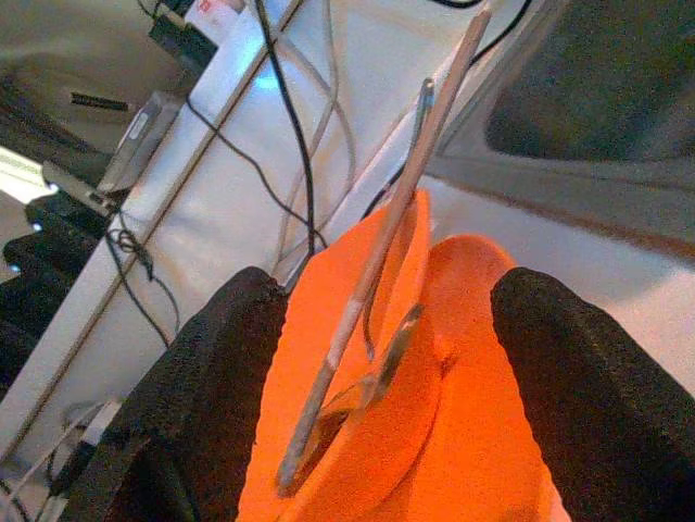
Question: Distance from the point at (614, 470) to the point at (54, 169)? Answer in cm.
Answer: Around 62.0 cm

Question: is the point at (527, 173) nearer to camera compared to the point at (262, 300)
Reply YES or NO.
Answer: NO

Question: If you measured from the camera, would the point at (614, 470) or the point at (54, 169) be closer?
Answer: The point at (614, 470)

